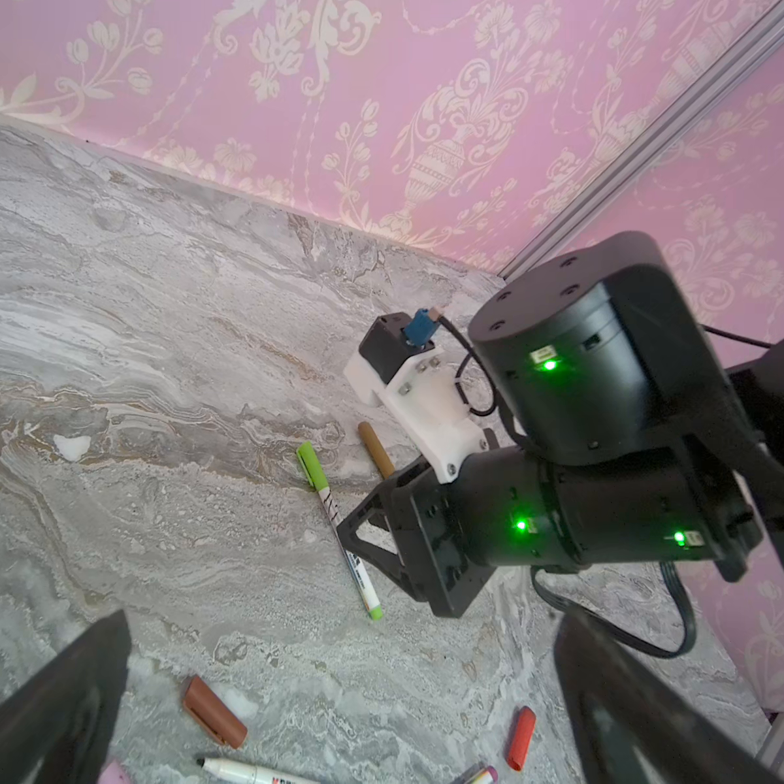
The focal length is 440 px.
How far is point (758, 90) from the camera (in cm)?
61.9
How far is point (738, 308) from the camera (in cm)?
62.6
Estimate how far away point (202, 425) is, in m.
0.346
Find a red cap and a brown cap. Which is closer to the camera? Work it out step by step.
Red cap: pixel (519, 739), depth ≈ 33.7 cm
Brown cap: pixel (215, 711), depth ≈ 24.5 cm
Depths: 24.5 < 33.7
Closer: brown cap
